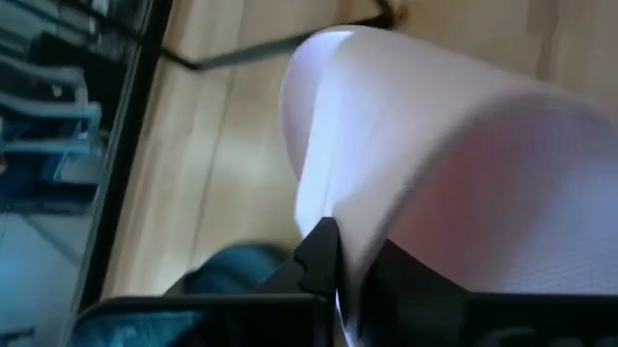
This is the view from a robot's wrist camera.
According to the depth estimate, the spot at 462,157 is 11.8cm from the camera.
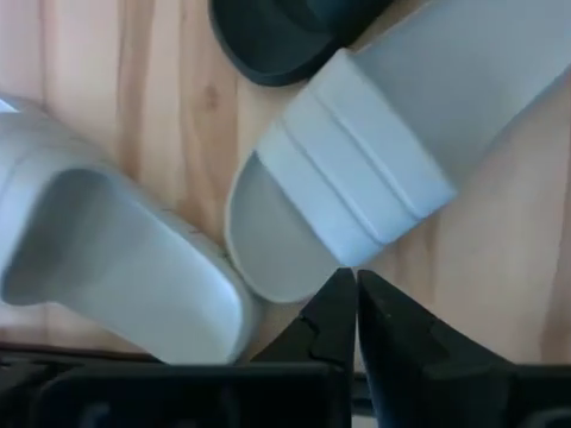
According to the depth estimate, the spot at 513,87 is 21.4cm from the camera.
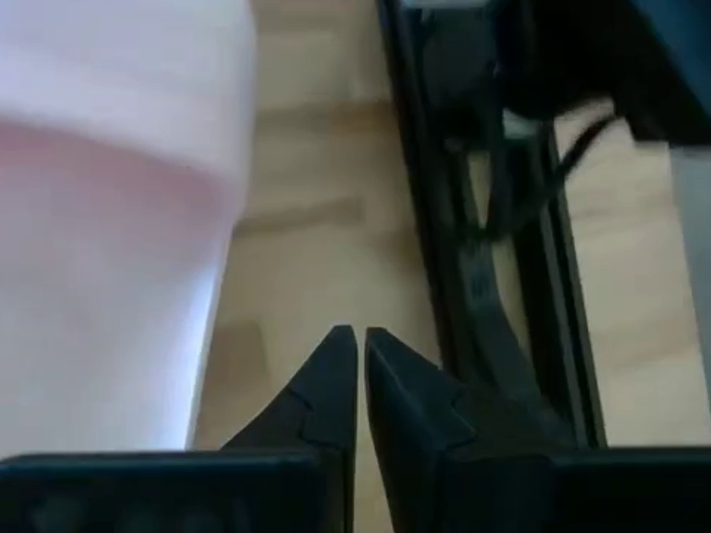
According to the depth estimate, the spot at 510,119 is 18.6cm from the camera.
